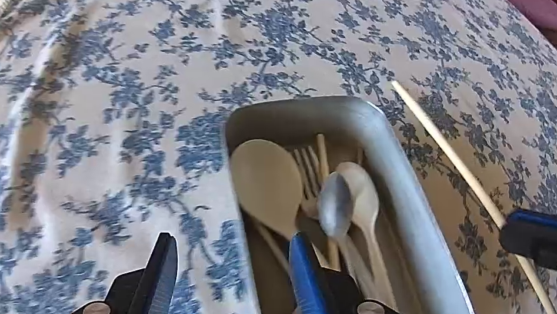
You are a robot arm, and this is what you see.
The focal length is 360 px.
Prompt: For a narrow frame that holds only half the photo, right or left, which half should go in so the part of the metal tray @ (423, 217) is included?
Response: Right

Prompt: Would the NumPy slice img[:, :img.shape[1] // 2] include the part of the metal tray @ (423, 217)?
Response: No

